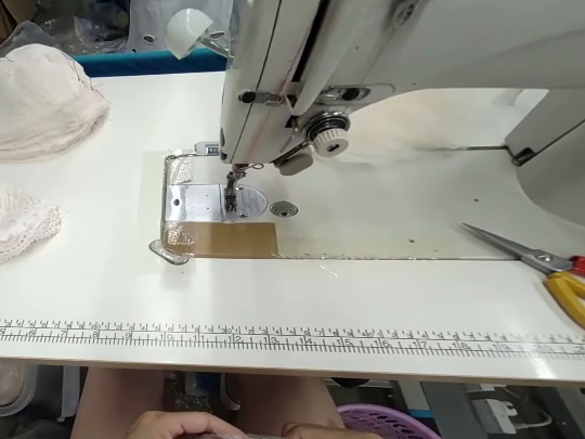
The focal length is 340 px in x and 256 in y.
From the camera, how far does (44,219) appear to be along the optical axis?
256mm

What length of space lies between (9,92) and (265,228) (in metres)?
0.33

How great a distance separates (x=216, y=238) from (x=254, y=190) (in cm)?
8.8

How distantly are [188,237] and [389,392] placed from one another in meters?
1.00

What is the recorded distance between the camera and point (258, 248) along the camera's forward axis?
31.7cm

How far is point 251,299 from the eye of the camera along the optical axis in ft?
0.89

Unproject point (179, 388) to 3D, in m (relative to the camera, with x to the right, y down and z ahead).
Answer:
(-0.266, 0.614, 0.826)

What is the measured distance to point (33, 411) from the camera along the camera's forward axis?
603 mm

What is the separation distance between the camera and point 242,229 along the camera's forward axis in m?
0.33

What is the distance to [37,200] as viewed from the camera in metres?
0.27

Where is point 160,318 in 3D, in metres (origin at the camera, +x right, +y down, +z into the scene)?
(-0.090, 0.096, 0.235)

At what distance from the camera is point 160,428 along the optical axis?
18.3 centimetres

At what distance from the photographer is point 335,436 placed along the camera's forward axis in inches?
8.80

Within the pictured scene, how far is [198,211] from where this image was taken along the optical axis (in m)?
0.34

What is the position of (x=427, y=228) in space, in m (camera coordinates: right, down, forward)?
(0.108, 0.016, 0.383)
